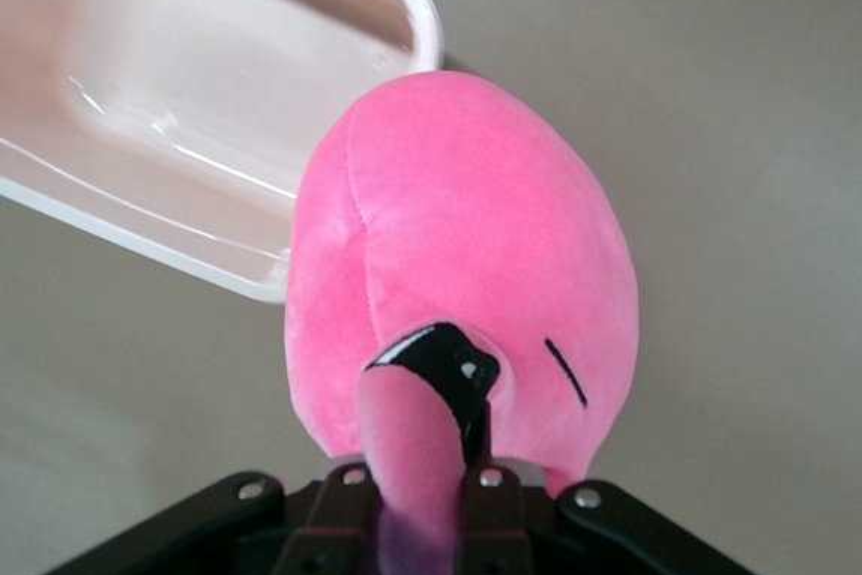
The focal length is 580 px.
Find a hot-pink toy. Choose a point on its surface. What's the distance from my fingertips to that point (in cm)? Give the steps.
Where the fingertips would meet: pixel (445, 436), depth ≈ 16.4 cm
Hot-pink toy: pixel (461, 273), depth ≈ 18.2 cm
Ahead = object depth - fingertip depth = 18.2 - 16.4 = 1.8 cm
Right of the fingertips ≈ 0.4 cm
Down from the fingertips ≈ -4.4 cm
Straight-line distance = √(ahead² + right² + down²) = √(1.8² + 0.4² + (-4.4)²) = 4.8 cm
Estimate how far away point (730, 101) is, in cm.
49.3
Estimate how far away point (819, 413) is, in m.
0.55
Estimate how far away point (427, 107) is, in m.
0.21
